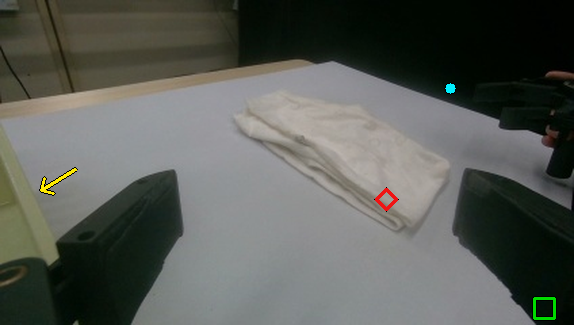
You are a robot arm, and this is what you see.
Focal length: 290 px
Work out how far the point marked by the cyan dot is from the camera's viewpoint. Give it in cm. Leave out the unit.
76.4
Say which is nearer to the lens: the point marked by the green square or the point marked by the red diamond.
point marked by the green square
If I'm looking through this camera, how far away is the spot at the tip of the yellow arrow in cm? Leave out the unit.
24.9
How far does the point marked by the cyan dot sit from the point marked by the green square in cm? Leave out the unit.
82.6
